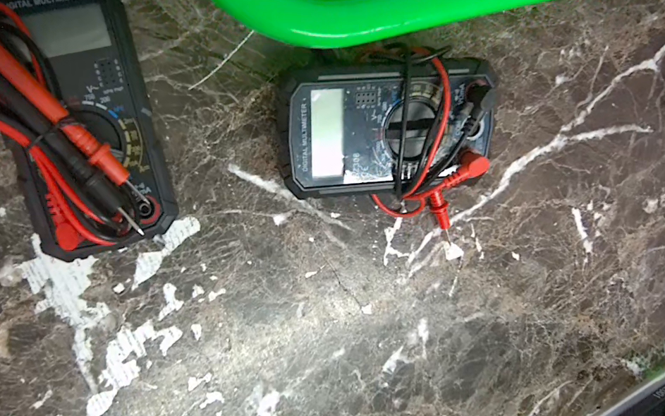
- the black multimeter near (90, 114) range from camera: 0.21 meters
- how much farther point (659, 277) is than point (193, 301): 0.15 meters
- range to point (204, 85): 0.26 meters
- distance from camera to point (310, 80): 0.24 meters
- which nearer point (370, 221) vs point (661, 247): point (370, 221)
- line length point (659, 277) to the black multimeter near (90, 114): 0.45 meters
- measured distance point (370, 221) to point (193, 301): 0.12 meters
